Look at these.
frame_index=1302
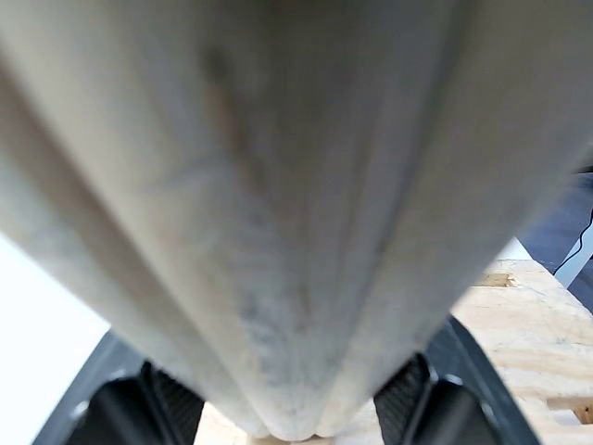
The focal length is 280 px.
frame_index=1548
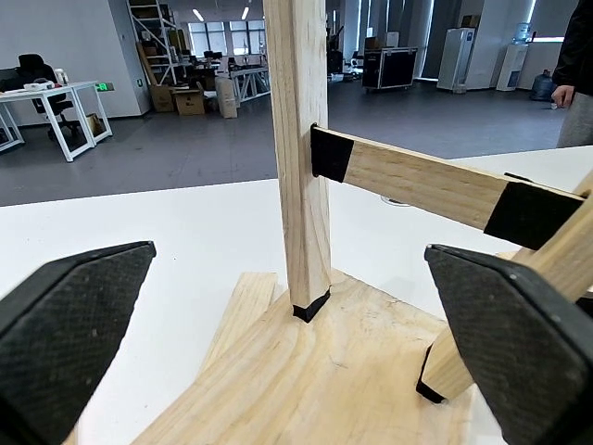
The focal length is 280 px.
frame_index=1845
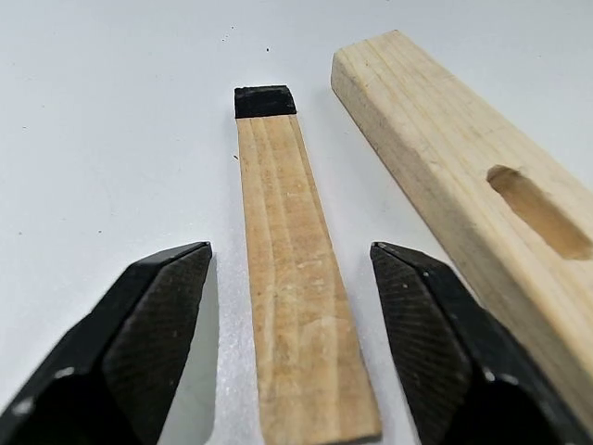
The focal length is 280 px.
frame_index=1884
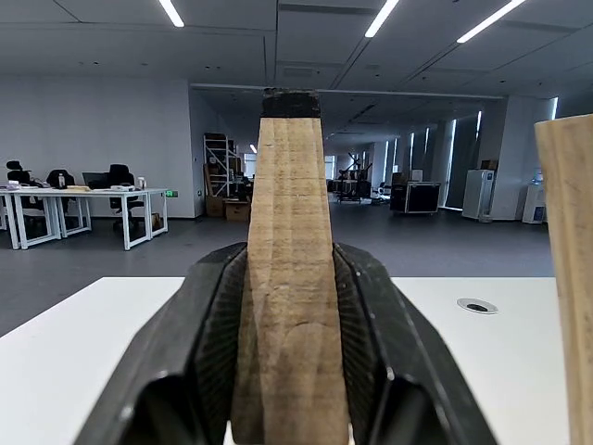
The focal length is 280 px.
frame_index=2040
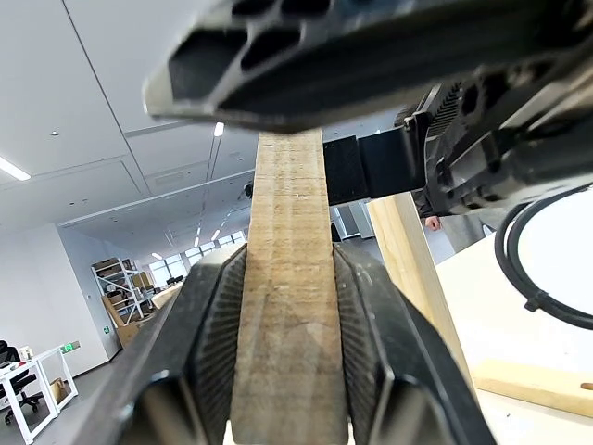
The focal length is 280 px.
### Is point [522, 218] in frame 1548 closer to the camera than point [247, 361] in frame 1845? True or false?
False

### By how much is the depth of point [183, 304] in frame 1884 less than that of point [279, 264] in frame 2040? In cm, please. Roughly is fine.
3 centimeters

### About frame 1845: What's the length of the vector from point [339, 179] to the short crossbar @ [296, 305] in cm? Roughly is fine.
6 centimeters

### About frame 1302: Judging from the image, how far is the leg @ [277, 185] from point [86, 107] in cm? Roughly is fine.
3 centimeters

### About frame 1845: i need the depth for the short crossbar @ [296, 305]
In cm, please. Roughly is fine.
8 centimeters

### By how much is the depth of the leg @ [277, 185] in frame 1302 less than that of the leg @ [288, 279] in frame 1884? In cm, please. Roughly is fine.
5 centimeters

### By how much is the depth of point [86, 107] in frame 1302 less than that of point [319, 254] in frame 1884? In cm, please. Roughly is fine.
6 centimeters

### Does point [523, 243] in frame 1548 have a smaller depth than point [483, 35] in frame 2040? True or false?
False

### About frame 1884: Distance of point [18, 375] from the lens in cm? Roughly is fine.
28 centimeters

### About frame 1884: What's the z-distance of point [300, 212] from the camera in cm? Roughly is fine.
10 centimeters

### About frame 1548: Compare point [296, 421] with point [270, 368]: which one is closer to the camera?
Point [296, 421]

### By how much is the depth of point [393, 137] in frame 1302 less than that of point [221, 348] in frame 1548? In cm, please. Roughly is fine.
19 centimeters

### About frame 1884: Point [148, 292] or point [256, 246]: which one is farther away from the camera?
Point [148, 292]

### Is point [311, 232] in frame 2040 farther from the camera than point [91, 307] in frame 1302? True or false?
True

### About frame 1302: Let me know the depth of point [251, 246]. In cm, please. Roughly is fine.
4 centimeters

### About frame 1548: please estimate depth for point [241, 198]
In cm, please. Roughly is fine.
46 centimeters

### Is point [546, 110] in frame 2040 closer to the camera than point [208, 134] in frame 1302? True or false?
False

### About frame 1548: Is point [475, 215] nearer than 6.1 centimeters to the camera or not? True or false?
False

